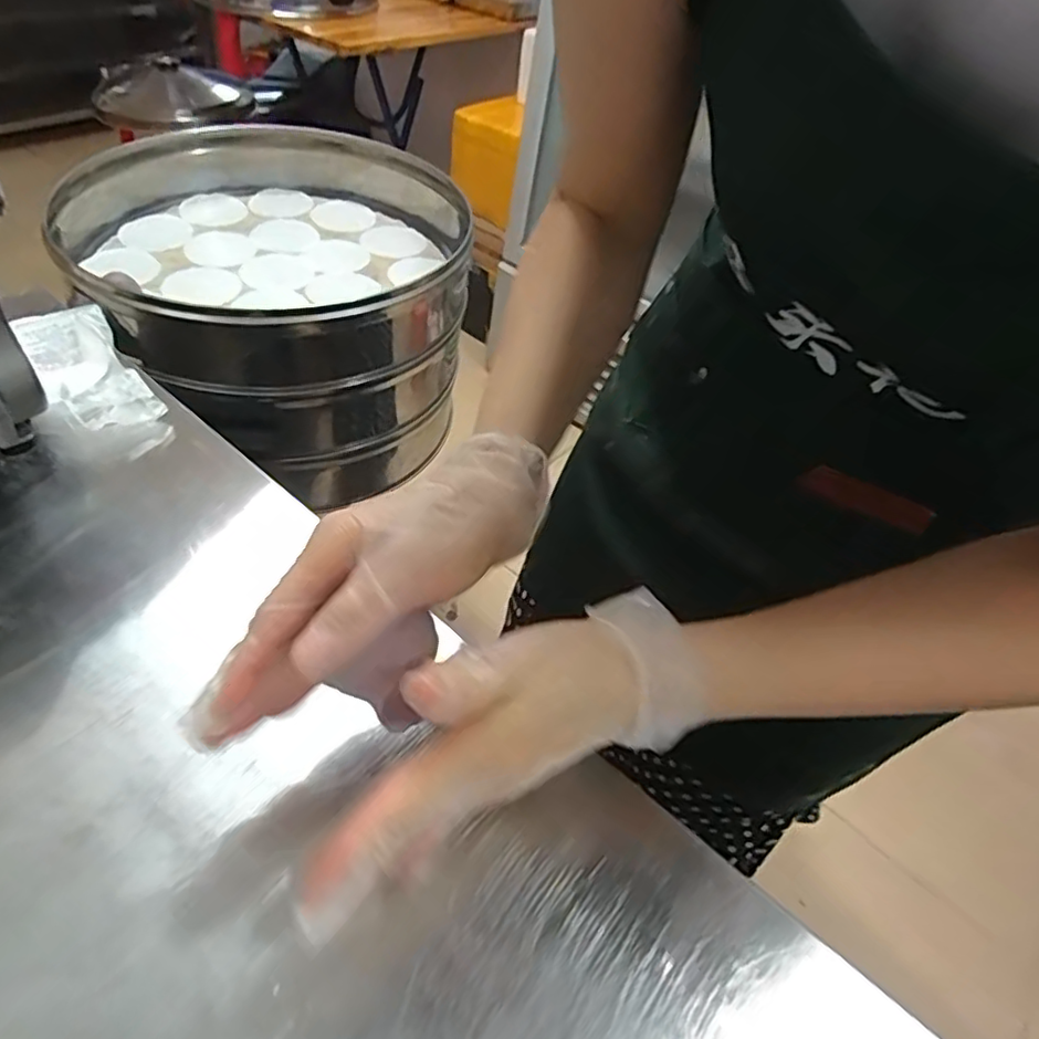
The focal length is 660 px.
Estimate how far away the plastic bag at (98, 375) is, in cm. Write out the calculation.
Edge pixels: (10, 322), (165, 415)
Actual span ≈ 14.5 cm
Apparent span = √((165 − 10)² + (415 − 322)²) = 181 px
Distance from the camera = focal length × actual span / apparent span = 660 × 14.5 / 181 = 52.9 cm
